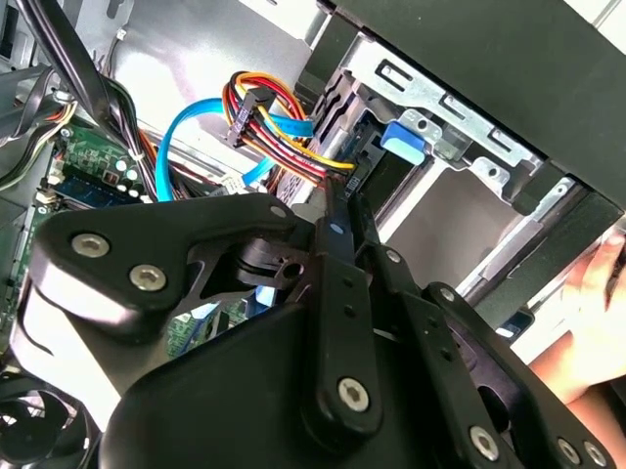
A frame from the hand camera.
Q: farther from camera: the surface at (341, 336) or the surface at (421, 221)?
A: the surface at (421, 221)
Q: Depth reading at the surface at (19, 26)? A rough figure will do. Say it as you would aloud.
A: two hundred forty-eight millimetres
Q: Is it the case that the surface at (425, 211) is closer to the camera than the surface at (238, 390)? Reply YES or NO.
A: NO
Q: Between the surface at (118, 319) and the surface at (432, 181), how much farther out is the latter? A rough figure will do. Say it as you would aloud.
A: ninety millimetres
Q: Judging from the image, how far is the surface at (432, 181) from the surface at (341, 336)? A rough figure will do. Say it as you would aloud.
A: one hundred millimetres
